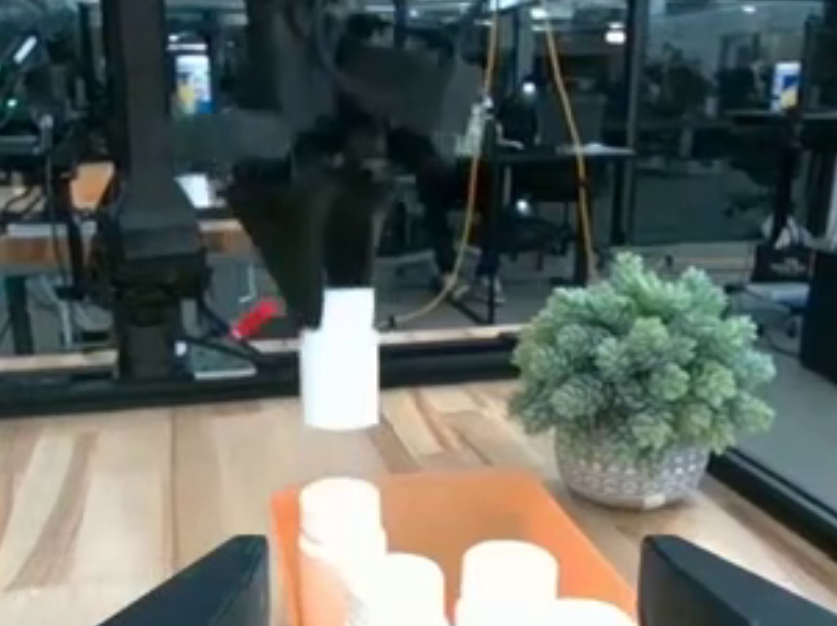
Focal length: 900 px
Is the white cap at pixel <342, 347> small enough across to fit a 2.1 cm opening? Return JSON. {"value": false}
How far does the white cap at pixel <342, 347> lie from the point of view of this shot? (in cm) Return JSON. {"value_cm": 46.7}
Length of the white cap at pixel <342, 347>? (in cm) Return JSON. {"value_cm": 7.5}
